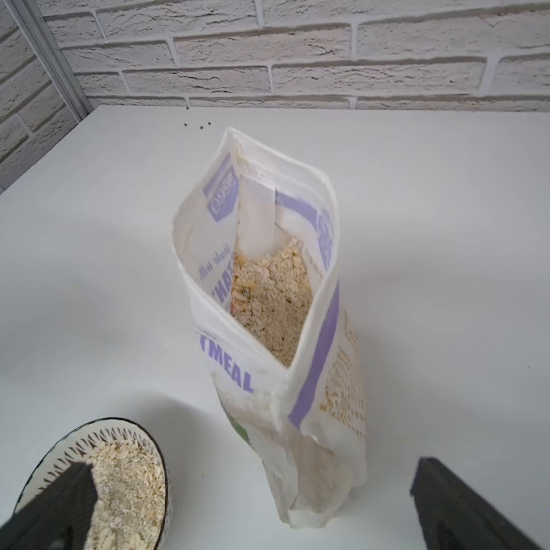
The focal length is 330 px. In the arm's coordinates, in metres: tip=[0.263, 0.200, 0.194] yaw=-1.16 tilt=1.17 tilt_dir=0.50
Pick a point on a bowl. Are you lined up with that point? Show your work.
Bowl: at (99, 432)
Going straight down, the gripper lands at: (315, 546)
Gap right in the image ≈ -0.158 m
Gap up in the image ≈ 0.067 m
Image right, in the arm's axes = (cos(yaw), sin(yaw)) = (cos(-1.16), sin(-1.16)) = (0.399, -0.917)
Image up, in the arm's axes = (-sin(yaw), cos(yaw)) = (0.917, 0.399)
Move = gap right × image right + gap up × image up = -0.158 × (0.399, -0.917) + 0.067 × (0.917, 0.399) = (-0.002, 0.172) m
Target = tip + move = (0.263, 0.200) + (-0.002, 0.172) = (0.261, 0.372) m
Distance to move = √((-0.002)² + 0.172²) = 0.172 m
Lined up (within 0.02 m)? 0.172 ≥ 0.02, so no
